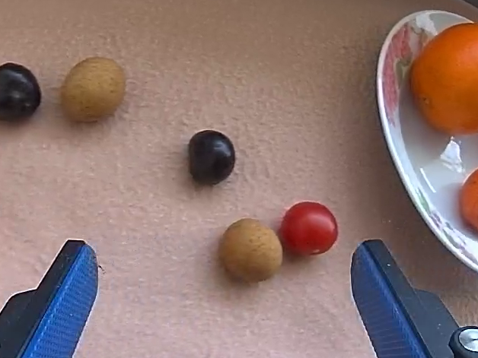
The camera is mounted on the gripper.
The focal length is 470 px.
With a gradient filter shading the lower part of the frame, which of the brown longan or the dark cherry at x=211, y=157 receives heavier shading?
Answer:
the brown longan
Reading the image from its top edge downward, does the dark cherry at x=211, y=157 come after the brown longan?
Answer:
no
